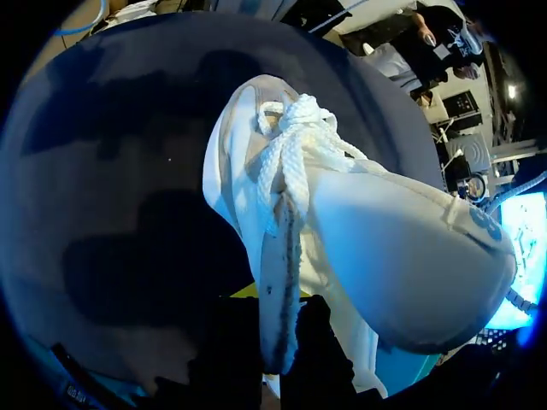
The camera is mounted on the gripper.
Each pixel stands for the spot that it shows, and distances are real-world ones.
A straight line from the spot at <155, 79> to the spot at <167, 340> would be 31.2 centimetres long.
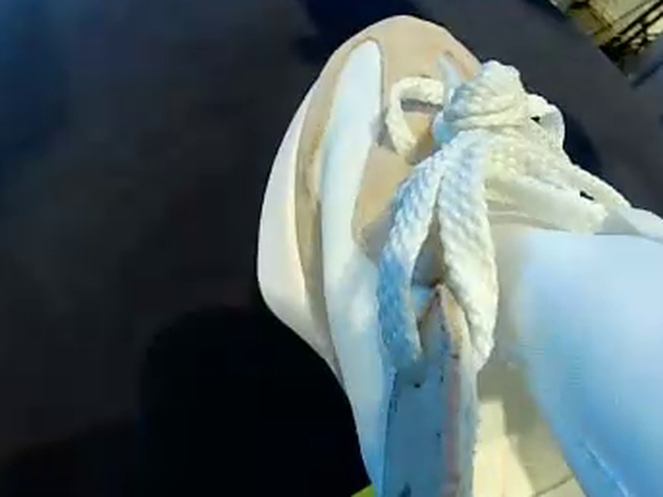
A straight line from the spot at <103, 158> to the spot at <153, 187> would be 4.1 centimetres long.
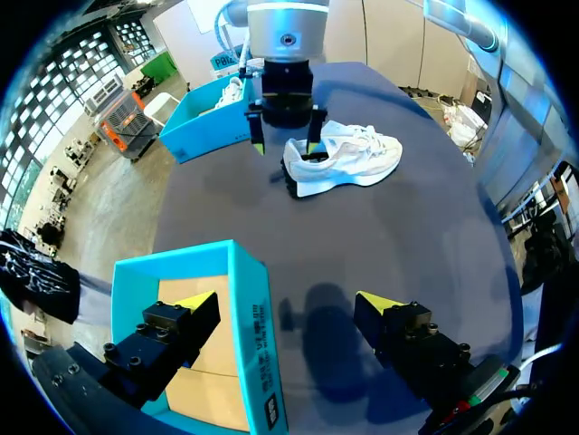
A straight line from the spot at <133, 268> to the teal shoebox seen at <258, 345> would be 29.5 centimetres long.
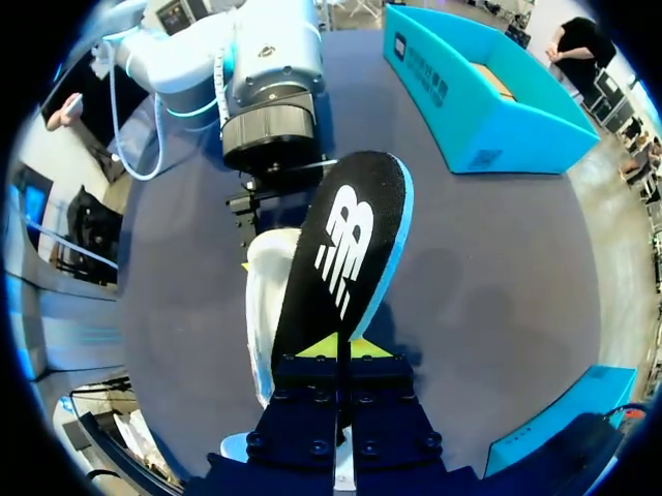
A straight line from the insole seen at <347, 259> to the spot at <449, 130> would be 24.8 centimetres long.
